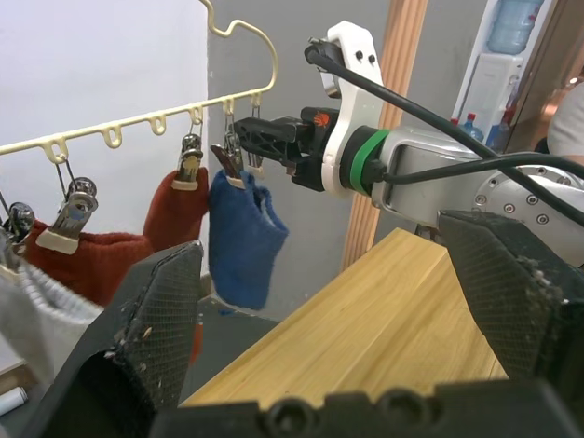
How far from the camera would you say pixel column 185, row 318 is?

about 3.6 in

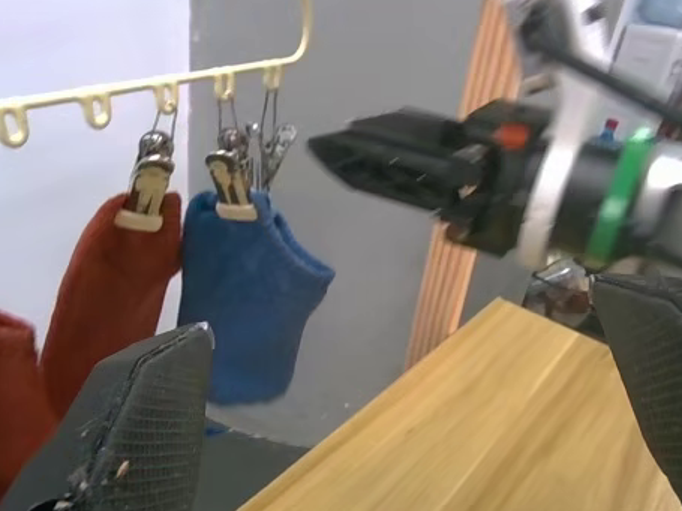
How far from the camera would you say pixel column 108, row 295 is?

about 11.8 in

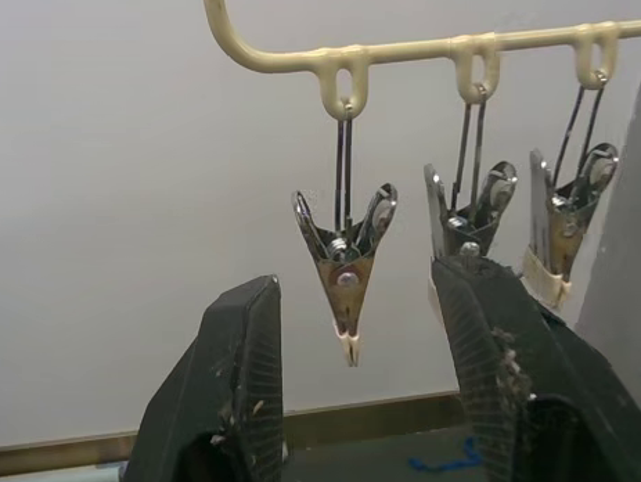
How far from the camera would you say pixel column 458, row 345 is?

about 3.5 in

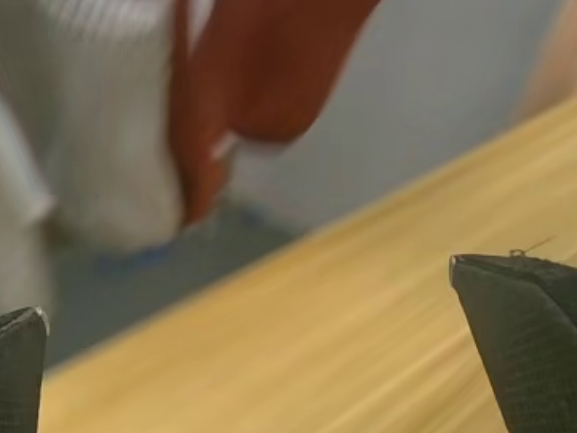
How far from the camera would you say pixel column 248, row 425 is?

about 11.3 in

